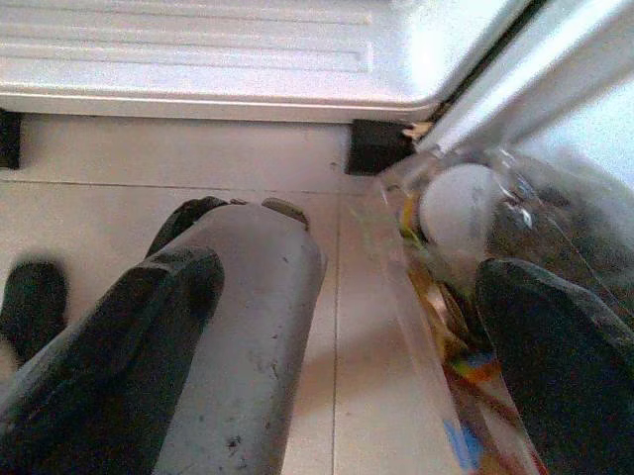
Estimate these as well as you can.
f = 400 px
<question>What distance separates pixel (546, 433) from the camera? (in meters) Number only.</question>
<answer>0.075</answer>
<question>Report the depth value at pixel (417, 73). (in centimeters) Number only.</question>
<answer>45.0</answer>
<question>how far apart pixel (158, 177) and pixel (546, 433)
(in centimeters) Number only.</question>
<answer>55.3</answer>
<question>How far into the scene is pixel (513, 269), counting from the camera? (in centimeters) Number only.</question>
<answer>8.8</answer>
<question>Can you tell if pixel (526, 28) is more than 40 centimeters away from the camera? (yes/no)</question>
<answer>No</answer>
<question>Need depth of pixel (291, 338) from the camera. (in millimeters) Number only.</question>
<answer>123</answer>
